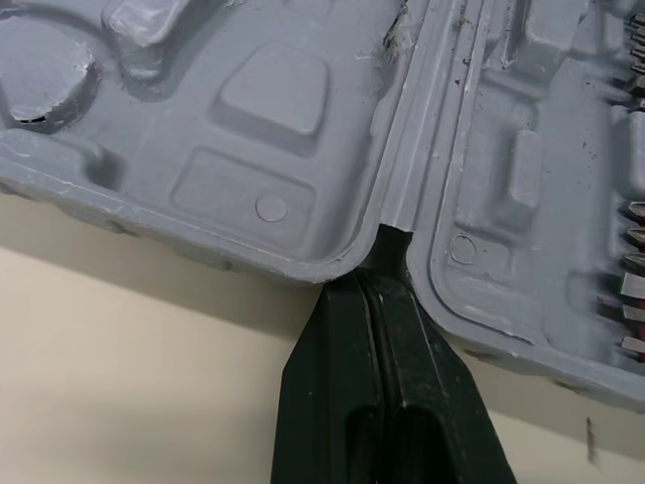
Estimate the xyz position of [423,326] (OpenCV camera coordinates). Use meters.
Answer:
(0.018, 0.015, 0.073)

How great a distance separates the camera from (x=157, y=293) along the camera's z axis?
94 mm

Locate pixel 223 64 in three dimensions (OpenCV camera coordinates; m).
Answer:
(-0.028, -0.050, 0.109)

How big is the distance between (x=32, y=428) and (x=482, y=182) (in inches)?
4.81

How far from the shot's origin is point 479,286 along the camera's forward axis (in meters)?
0.085

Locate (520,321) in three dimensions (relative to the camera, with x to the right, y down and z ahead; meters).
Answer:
(0.041, 0.016, 0.083)

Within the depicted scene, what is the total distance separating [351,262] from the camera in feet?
0.257

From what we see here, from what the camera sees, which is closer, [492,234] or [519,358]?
[519,358]

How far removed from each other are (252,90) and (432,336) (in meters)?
0.078

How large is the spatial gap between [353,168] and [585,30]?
0.348ft

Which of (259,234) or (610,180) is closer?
(259,234)

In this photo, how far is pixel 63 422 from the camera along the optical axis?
0.275 feet

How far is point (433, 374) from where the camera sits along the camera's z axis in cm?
6.2

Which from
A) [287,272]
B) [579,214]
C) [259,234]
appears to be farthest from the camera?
[579,214]

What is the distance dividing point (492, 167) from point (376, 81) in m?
0.042

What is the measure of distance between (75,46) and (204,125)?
3.5 cm

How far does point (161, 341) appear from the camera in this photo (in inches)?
3.57

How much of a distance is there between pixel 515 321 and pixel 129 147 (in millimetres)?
97

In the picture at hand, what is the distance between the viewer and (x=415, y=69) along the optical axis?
0.101 metres

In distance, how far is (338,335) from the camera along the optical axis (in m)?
0.067

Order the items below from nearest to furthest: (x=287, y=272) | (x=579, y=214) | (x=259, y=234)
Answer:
(x=287, y=272) < (x=259, y=234) < (x=579, y=214)

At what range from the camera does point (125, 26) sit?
0.308 feet
